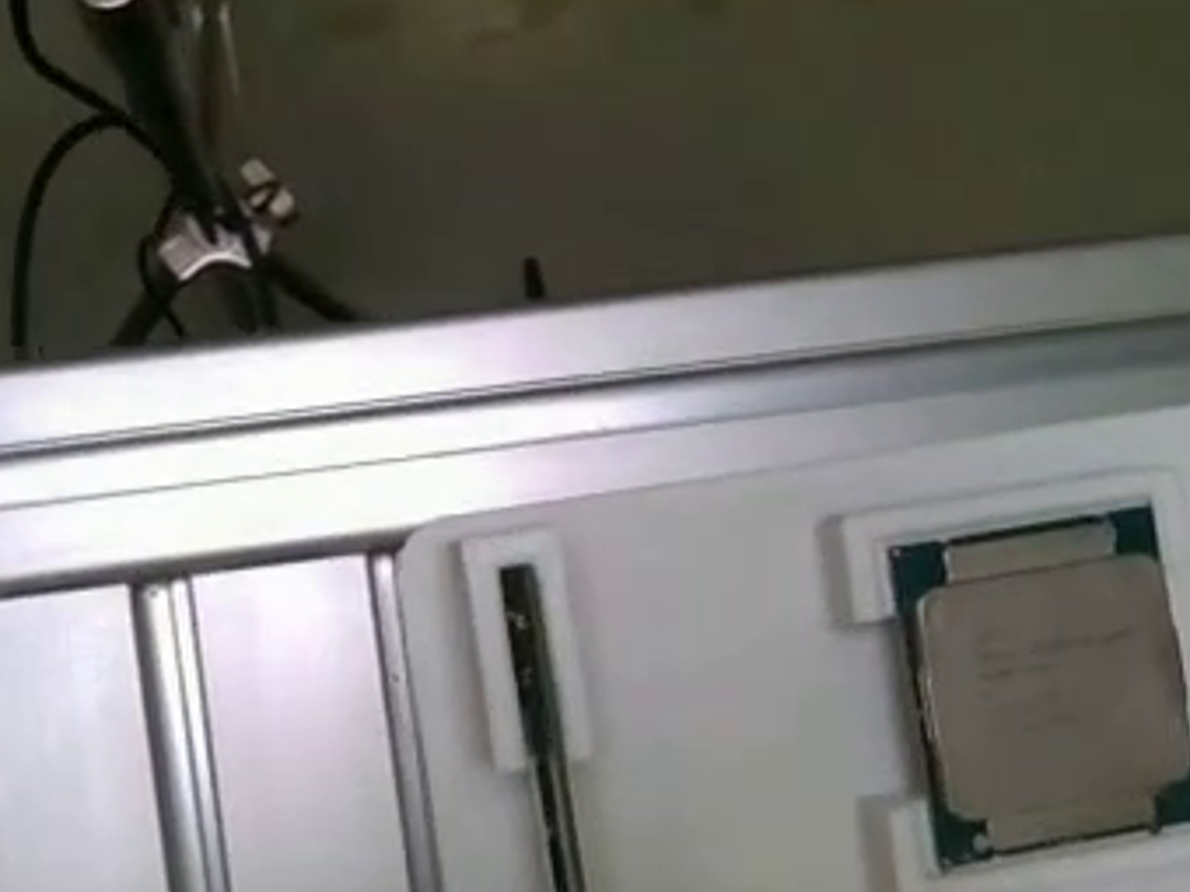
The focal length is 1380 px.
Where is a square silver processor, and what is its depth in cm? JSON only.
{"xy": [1048, 659], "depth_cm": 21.9}
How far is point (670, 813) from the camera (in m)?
0.225
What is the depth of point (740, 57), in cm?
111.5
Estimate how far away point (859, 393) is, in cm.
24.1
